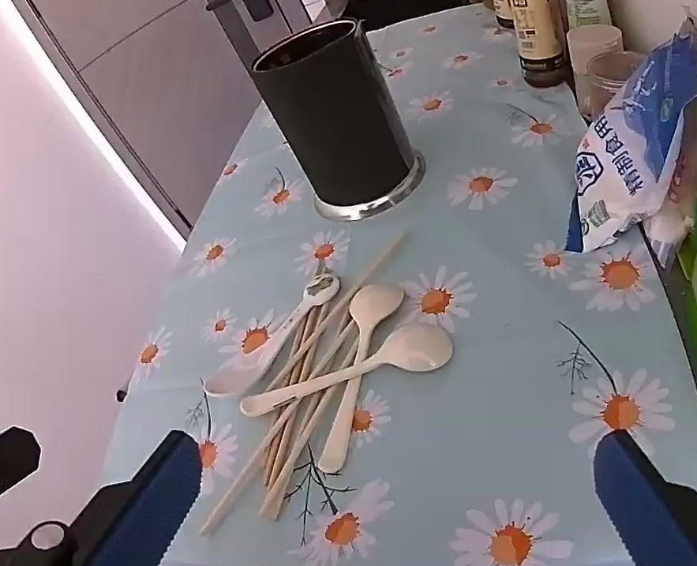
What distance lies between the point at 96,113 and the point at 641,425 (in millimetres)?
1920

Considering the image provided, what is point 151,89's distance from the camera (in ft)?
5.030

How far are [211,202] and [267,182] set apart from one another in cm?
8.6

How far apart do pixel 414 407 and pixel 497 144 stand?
284 mm

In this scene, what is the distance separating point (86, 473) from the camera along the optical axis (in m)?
1.445

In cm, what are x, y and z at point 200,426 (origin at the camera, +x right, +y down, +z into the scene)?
(-12.1, 11.5, 36.9)

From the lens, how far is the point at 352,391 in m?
0.329

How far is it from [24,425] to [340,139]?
1.459 metres

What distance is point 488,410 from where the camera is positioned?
0.281 m

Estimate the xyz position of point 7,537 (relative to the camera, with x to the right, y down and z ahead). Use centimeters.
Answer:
(-109.2, 76.4, 107.6)

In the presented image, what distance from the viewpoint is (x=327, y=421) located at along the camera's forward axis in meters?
0.324

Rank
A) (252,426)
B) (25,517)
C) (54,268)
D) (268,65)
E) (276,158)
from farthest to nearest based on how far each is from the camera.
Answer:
1. (54,268)
2. (25,517)
3. (276,158)
4. (268,65)
5. (252,426)

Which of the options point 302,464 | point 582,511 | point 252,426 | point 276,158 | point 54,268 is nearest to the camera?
point 582,511

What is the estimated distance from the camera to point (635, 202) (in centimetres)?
29.2

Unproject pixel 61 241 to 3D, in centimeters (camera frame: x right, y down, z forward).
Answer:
(-102.8, -15.7, 151.4)

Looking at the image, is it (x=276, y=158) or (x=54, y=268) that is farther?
(x=54, y=268)

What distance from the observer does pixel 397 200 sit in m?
0.452

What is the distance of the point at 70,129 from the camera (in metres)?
1.562

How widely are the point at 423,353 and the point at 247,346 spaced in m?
0.164

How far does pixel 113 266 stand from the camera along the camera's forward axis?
5.665 feet

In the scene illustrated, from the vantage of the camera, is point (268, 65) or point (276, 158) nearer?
point (268, 65)

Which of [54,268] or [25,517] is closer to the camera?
[25,517]

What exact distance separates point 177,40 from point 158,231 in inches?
33.49
